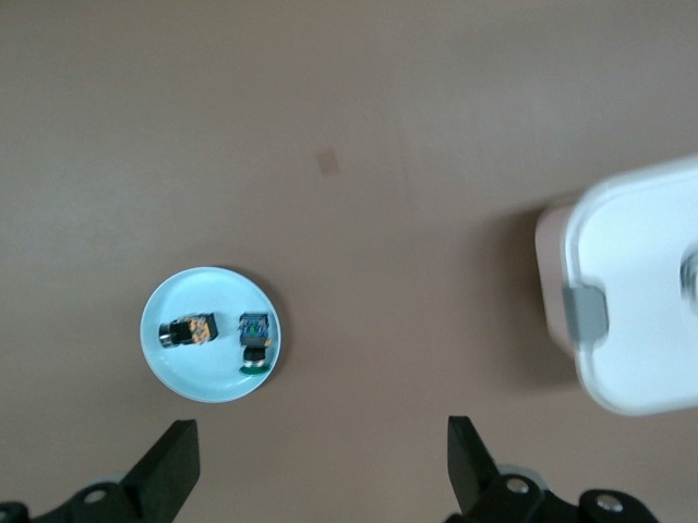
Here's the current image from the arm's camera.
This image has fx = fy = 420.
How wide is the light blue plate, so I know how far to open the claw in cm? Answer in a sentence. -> For the light blue plate, the width is 18.7cm.
